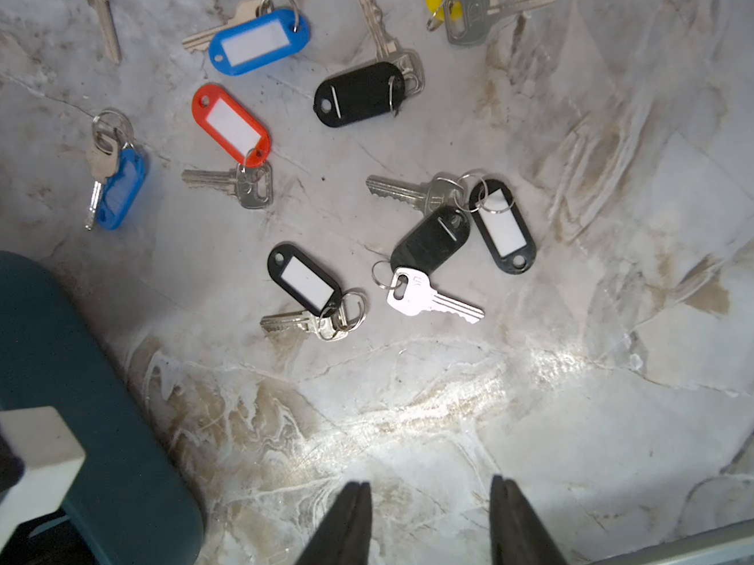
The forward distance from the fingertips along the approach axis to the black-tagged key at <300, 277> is 12.9 centimeters.
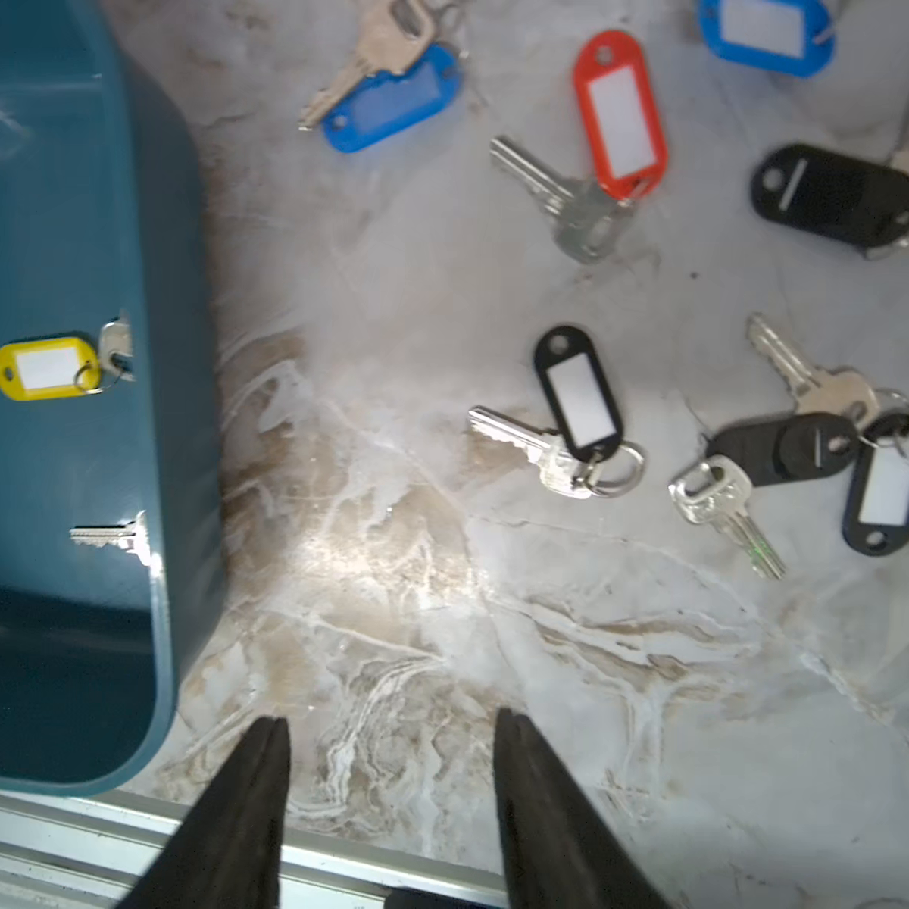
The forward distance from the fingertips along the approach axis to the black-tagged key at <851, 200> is 11.5 centimeters.
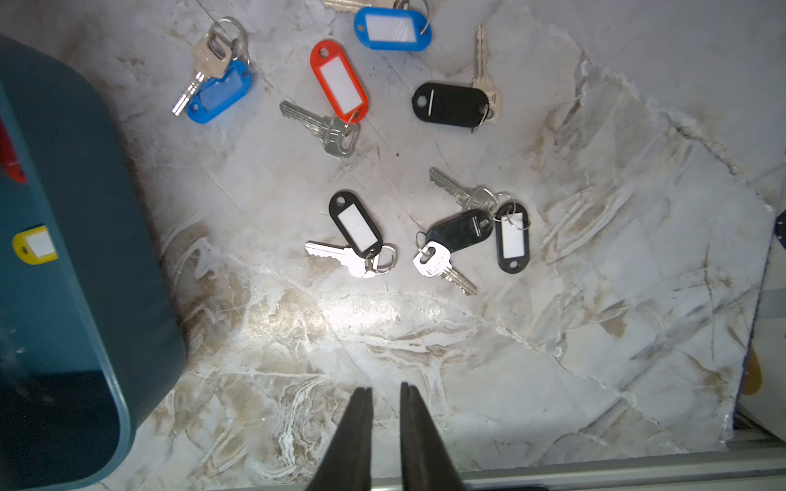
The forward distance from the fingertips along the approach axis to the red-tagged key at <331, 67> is 13.6 centimeters.
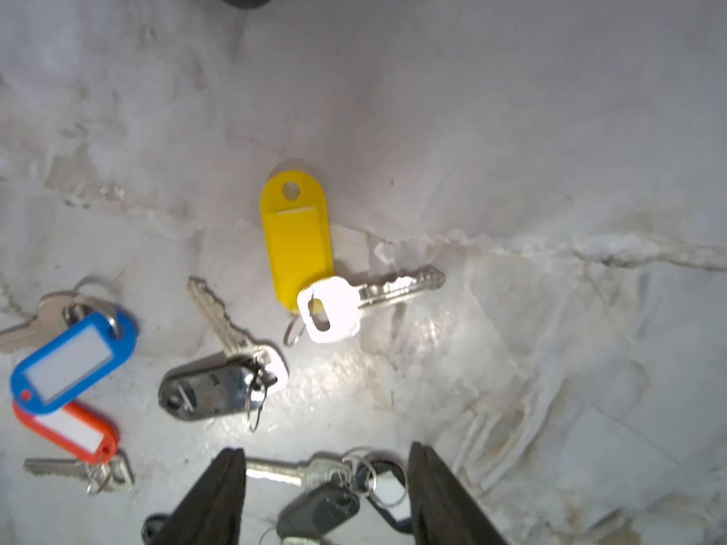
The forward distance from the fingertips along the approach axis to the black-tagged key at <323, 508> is 3.4 centimeters.
